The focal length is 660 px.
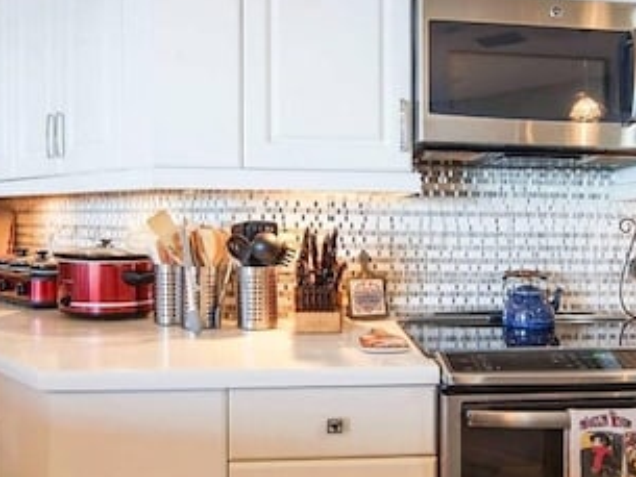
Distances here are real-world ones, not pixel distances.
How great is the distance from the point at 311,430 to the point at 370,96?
86 centimetres

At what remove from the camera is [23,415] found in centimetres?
149

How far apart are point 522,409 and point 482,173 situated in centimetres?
90

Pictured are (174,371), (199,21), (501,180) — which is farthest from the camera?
(501,180)

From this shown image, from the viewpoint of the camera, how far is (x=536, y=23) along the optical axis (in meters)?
1.72

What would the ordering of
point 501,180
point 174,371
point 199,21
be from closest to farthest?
point 174,371 → point 199,21 → point 501,180

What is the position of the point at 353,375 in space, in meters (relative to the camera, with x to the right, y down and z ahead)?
(0.08, 0.30, 1.43)

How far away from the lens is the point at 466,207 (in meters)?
2.11

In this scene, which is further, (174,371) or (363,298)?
(363,298)

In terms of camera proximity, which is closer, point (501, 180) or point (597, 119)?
point (597, 119)

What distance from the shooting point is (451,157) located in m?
1.98

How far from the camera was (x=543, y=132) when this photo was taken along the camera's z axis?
67.2 inches

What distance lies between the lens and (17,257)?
2.59m

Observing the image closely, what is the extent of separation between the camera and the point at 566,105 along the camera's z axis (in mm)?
1721

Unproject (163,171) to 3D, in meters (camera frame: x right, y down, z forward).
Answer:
(-0.39, -0.17, 1.71)

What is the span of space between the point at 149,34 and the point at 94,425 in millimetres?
958

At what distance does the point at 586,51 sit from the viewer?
1733 millimetres

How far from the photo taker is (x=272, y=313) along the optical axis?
6.19 ft

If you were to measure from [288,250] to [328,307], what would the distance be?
0.30 meters

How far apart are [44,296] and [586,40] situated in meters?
1.84

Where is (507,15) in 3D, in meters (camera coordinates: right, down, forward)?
(0.51, -0.60, 1.71)

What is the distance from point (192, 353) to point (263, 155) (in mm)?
532
